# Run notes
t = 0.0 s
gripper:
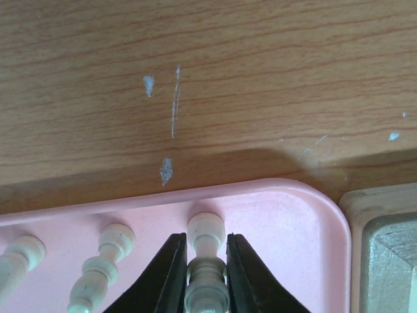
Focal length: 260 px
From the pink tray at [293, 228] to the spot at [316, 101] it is 6 centimetres.
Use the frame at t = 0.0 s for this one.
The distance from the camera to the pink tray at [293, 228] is 12 centimetres.
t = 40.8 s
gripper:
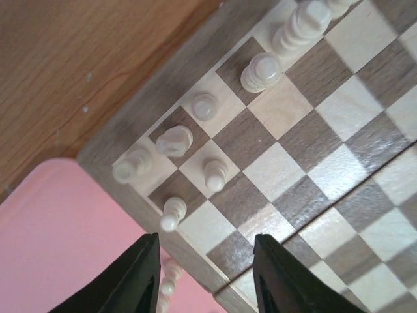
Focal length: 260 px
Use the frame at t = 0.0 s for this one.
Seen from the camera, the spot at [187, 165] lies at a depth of 12 centimetres.
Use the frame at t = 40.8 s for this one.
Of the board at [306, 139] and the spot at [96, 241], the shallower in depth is the board at [306, 139].
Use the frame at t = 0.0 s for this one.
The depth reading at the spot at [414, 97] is 10 centimetres.
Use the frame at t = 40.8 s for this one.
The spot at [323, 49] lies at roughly 15 centimetres from the camera.
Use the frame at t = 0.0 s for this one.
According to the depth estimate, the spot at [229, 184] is 11 centimetres from the camera.
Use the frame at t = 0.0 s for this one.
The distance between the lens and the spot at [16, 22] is 10 centimetres.
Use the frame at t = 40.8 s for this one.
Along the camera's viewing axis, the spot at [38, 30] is 19 centimetres out.
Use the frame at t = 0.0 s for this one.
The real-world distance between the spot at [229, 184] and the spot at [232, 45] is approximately 6 centimetres.
